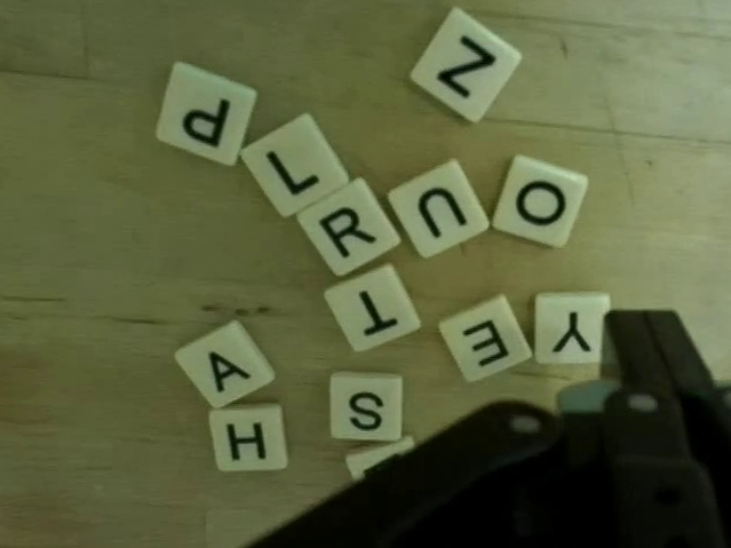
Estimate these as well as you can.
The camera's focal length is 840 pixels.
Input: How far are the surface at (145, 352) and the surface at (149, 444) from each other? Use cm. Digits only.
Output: 2.8
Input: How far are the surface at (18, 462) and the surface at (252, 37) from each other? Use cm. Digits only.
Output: 13.5
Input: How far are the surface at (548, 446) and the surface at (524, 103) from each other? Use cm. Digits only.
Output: 10.1
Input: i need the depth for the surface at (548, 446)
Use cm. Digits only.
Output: 11.5
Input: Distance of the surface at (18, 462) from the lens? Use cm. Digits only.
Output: 24.5
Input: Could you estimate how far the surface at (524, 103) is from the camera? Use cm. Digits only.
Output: 19.2
